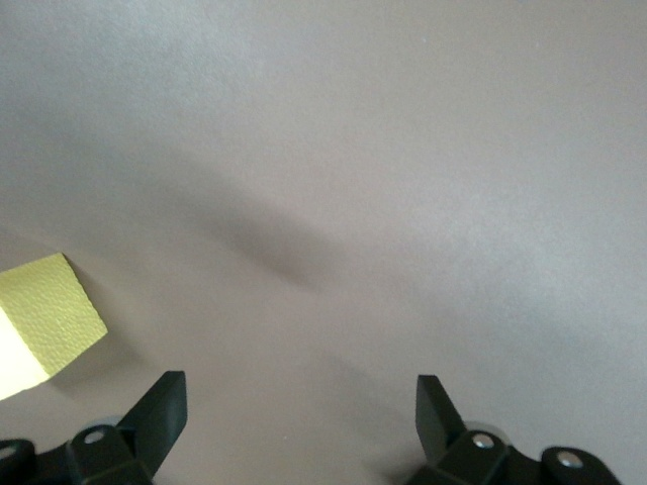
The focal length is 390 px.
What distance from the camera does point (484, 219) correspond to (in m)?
0.242

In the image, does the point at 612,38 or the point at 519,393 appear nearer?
the point at 612,38

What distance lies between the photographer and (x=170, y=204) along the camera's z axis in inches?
9.45

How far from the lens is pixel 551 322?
10.14 inches

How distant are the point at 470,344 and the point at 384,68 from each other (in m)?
0.183

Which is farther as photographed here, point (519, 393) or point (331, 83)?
point (519, 393)

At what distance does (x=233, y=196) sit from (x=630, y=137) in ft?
0.791

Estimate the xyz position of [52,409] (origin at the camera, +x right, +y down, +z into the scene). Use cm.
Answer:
(-19.2, 11.4, 27.1)

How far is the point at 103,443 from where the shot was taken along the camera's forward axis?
0.101 metres

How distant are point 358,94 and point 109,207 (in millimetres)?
166

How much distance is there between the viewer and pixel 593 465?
0.094 meters

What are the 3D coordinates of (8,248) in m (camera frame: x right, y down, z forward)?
(-0.202, 0.001, 0.246)

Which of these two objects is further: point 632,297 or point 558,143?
point 632,297

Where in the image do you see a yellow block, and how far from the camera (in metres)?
(45, 323), 0.214 metres

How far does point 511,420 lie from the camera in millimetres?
273

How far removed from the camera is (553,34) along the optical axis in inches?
8.65

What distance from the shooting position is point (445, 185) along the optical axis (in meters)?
0.238

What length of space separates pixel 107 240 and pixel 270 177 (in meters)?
0.111
